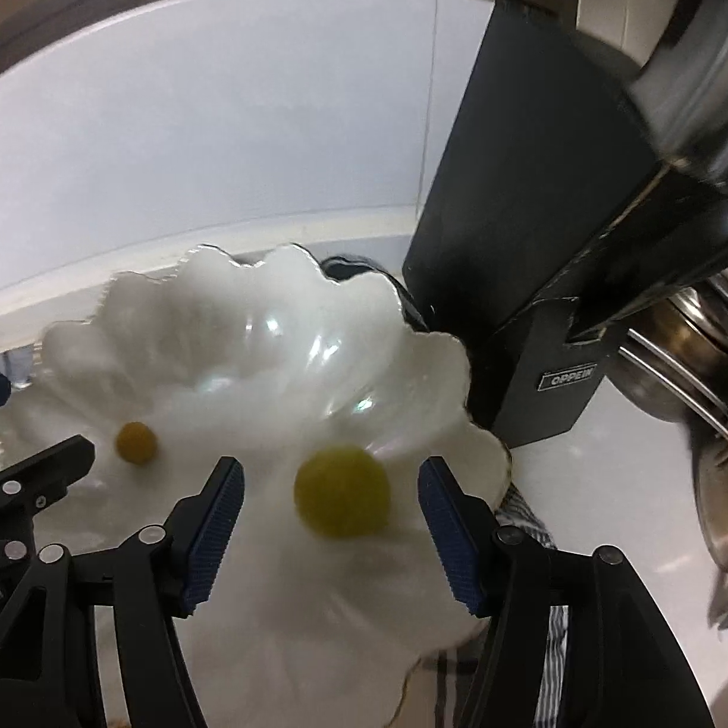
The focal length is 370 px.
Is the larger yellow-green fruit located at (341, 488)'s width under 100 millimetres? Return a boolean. true
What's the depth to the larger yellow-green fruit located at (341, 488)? 154 millimetres or so.
